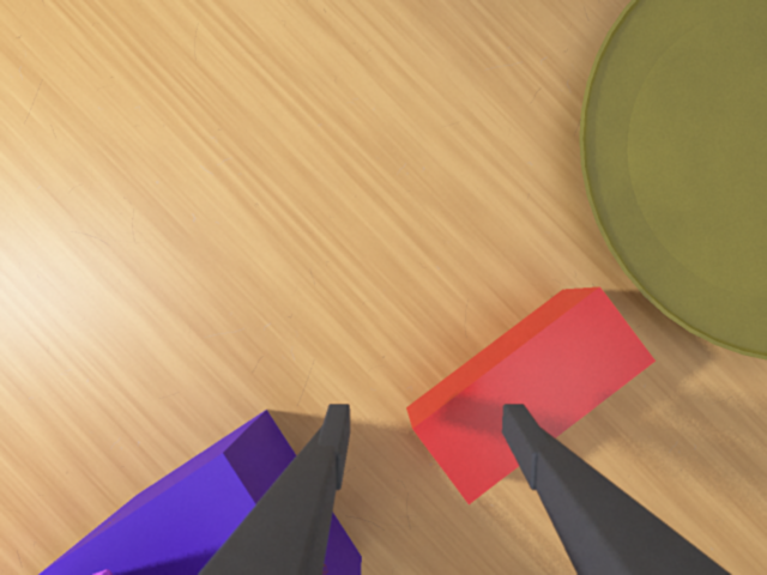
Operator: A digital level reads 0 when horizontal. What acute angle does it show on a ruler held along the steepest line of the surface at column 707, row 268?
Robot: Approx. 0°
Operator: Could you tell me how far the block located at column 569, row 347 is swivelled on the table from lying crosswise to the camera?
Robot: Approx. 37°
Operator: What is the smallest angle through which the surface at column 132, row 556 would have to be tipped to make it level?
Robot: Approx. 0°
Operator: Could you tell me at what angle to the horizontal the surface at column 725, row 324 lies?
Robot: Approx. 20°
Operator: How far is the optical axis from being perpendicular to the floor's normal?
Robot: Approx. 88°
